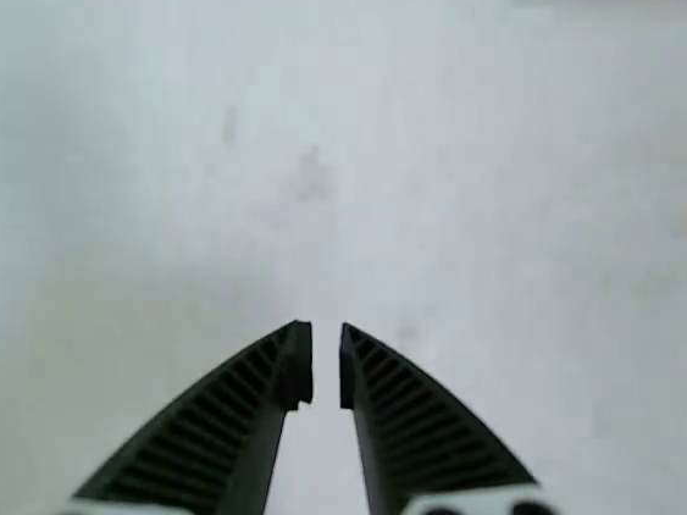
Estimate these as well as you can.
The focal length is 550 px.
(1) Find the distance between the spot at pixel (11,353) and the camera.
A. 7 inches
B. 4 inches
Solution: A.
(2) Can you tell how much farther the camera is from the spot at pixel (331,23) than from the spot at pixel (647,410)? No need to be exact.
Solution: 1 inch
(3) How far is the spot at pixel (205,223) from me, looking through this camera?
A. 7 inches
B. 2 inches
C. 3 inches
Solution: A.
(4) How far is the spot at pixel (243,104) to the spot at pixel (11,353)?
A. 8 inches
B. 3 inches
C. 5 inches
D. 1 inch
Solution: C.
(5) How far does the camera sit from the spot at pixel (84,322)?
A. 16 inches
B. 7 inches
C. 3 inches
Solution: B.
